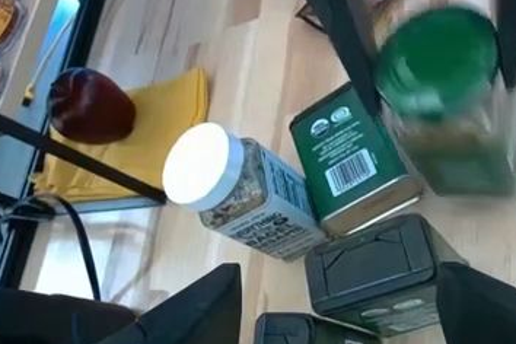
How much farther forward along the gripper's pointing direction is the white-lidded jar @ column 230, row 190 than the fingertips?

5.0 in.

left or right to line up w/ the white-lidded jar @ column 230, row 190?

Left.

